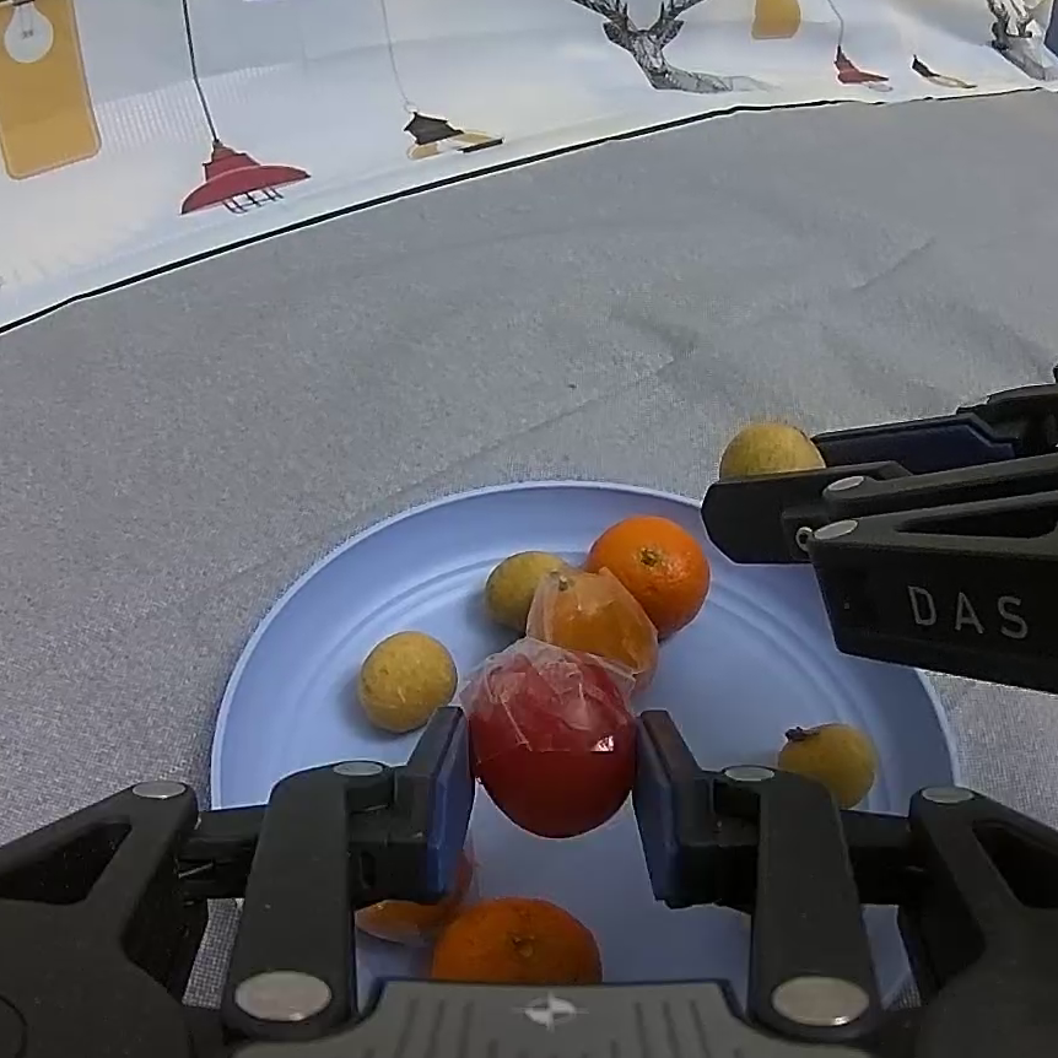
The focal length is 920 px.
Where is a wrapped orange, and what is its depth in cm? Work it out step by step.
Pixel: (589, 619)
Edges: (536, 592), (656, 638)
Size in the image = sqrt((656 - 536)^2 + (638 - 592)^2) = 129 px
Real size ≈ 3.6 cm
Distance from the camera = focal length * real size / size in the image = 920 * 3.6 / 129 = 25.7 cm
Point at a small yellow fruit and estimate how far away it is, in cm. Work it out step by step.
Pixel: (525, 584)
Edges: (493, 620), (542, 551)
Size in the image = sqrt((542 - 493)^2 + (620 - 551)^2) = 85 px
Real size ≈ 2.6 cm
Distance from the camera = focal length * real size / size in the image = 920 * 2.6 / 85 = 28.1 cm
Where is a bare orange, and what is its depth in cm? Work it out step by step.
Pixel: (648, 570)
Edges: (610, 526), (699, 610)
Size in the image = sqrt((699 - 610)^2 + (610 - 526)^2) = 122 px
Real size ≈ 3.7 cm
Distance from the camera = focal length * real size / size in the image = 920 * 3.7 / 122 = 27.9 cm
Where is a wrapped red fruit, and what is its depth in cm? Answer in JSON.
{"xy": [550, 756], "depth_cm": 13.9}
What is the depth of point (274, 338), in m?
0.388
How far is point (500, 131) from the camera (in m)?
0.571
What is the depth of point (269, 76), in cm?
51.4
